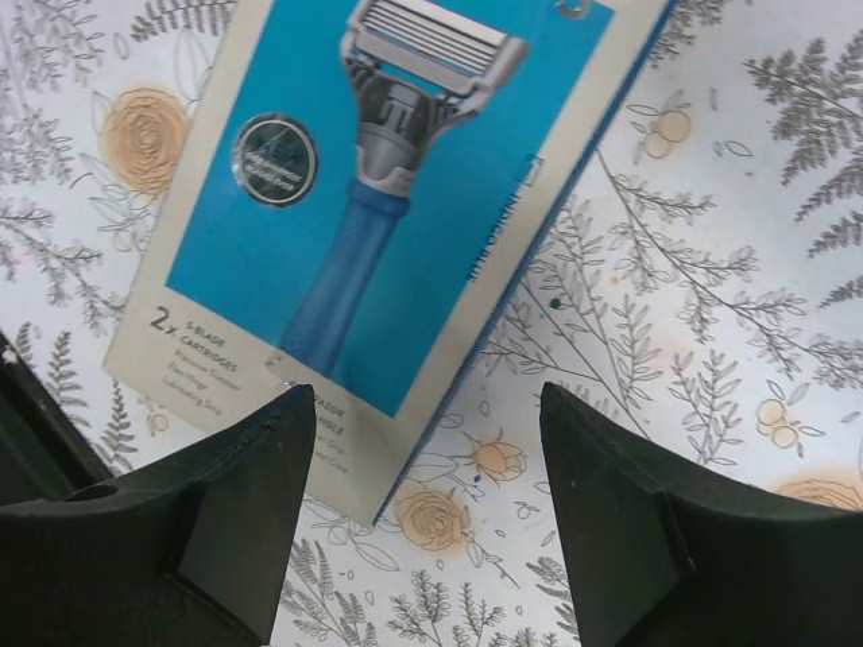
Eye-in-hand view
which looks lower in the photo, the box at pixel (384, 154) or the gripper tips The gripper tips.
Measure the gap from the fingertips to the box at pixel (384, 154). Approximately 73mm.
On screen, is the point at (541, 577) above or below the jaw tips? Below.
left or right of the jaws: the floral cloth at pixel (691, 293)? Right.
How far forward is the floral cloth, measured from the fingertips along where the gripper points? Approximately 46mm.
